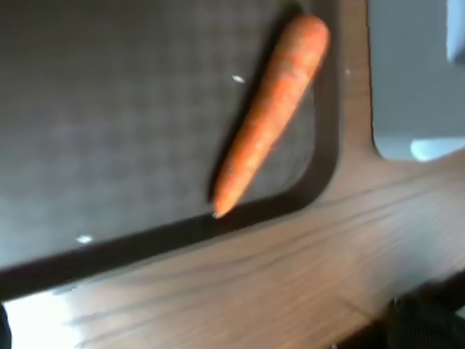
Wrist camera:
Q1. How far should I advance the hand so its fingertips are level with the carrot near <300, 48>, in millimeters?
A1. Looks like 172 millimeters.

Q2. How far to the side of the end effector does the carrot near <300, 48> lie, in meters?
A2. Close to 0.060 meters right.

